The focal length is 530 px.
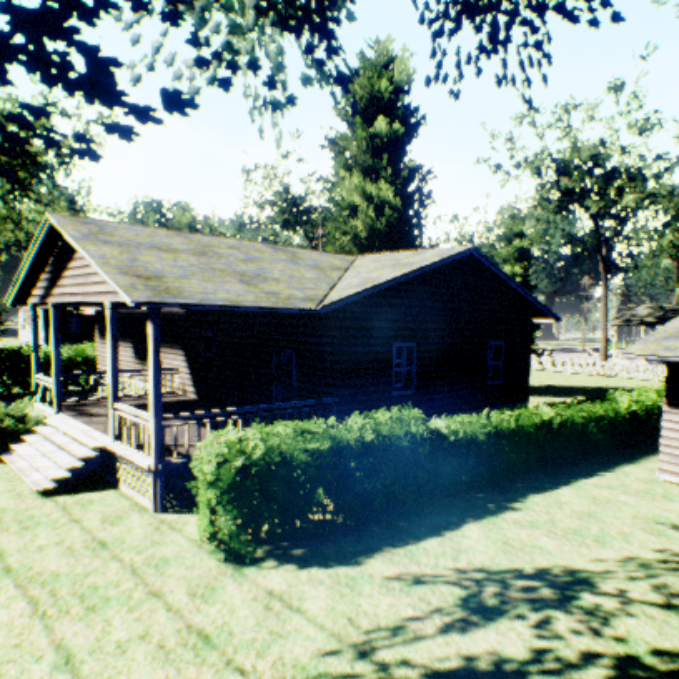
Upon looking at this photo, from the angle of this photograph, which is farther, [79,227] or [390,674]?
[79,227]

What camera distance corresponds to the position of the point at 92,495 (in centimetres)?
1294

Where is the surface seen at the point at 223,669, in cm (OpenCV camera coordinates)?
(-138, 402, 639)

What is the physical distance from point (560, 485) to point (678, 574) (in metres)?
5.08

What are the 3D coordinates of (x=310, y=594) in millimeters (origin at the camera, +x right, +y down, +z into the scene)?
(-430, 3981, 8106)

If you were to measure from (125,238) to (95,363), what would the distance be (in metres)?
18.5

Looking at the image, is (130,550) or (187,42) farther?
(130,550)

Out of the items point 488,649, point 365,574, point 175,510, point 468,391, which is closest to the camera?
point 488,649

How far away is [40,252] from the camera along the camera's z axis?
1629cm

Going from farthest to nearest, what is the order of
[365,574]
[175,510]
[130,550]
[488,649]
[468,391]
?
[468,391], [175,510], [130,550], [365,574], [488,649]

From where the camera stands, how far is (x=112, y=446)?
43.3 ft

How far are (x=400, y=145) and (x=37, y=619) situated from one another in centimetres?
2925

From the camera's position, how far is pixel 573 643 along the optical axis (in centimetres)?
666

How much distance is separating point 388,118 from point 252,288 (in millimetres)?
21935

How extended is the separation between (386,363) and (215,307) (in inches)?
233

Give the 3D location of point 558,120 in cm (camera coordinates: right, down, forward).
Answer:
(1690, -1668, 4047)

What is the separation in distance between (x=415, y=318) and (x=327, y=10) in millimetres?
9607

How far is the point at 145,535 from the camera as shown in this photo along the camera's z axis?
34.6 ft

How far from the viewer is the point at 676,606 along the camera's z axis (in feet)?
24.5

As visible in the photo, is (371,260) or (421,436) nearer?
(421,436)

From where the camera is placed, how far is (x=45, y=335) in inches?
2218

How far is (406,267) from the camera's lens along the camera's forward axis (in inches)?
640

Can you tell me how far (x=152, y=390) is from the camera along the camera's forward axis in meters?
11.6
